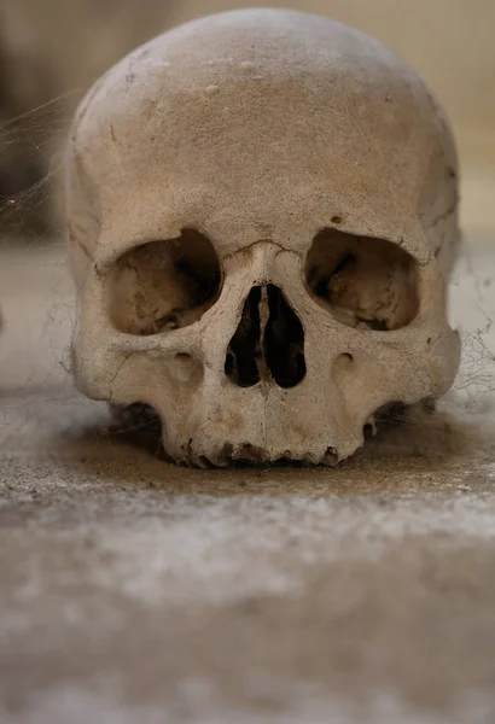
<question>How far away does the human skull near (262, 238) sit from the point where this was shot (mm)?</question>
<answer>Approx. 525 mm.</answer>
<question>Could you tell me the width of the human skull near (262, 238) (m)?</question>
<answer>Approx. 0.134 m.</answer>
